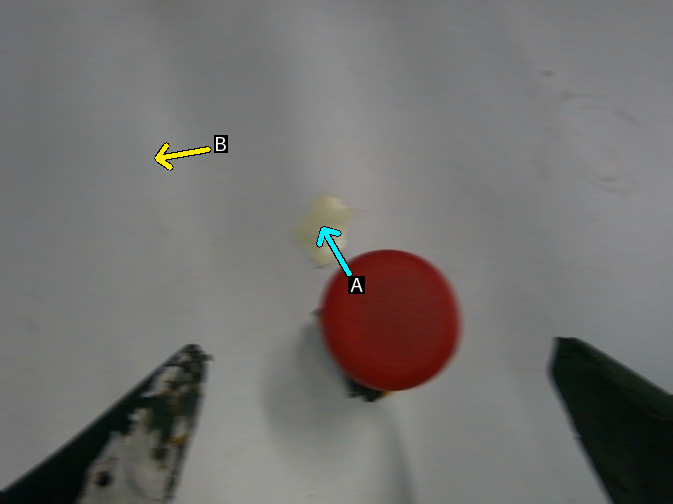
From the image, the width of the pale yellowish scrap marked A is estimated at 2.2 cm.
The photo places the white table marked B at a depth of 19.4 cm.
